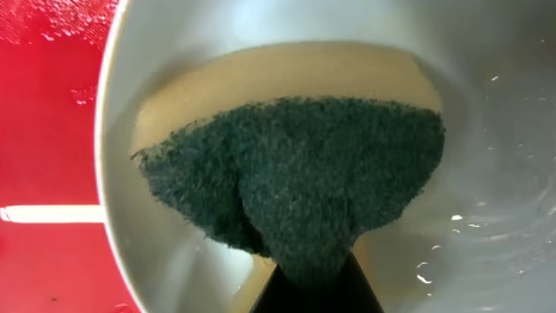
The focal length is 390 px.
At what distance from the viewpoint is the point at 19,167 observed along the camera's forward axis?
0.104 m

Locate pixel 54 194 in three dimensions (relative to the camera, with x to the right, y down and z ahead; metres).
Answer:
(-0.058, 0.010, 0.108)

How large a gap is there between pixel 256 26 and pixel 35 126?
59 millimetres

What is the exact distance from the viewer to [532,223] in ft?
0.341

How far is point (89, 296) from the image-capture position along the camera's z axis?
0.124 meters

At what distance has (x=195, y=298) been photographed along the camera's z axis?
110mm

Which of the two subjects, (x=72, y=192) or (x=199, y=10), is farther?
(x=72, y=192)

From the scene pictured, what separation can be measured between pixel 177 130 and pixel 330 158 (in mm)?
30

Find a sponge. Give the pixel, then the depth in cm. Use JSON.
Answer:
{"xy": [294, 158], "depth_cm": 7.2}

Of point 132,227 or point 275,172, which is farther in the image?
point 132,227

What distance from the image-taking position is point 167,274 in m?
0.106

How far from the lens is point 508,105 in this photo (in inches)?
3.56

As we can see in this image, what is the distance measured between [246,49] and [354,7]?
2.5 centimetres

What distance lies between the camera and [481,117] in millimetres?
92

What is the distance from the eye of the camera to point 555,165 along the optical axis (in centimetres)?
9.6

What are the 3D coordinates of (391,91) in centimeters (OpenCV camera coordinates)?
(2.2, -1.3, 7.4)

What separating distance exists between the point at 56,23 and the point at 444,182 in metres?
0.100
